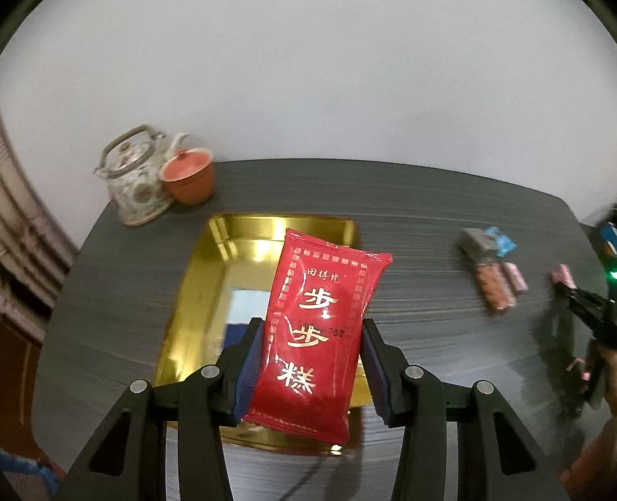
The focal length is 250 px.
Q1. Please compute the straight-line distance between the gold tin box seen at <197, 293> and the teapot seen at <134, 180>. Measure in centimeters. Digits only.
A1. 21.8

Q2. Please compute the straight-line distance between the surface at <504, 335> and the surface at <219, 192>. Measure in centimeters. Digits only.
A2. 47.4

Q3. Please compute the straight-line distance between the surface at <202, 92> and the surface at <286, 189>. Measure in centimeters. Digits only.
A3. 23.8

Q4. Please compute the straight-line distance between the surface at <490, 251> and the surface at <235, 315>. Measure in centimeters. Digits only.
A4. 31.3

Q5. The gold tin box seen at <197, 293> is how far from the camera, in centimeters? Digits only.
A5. 25.2

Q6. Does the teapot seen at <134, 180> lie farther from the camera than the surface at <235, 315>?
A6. Yep

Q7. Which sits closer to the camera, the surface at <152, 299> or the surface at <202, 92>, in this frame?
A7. surface at <152, 299>

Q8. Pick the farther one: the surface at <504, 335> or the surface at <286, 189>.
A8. surface at <286, 189>

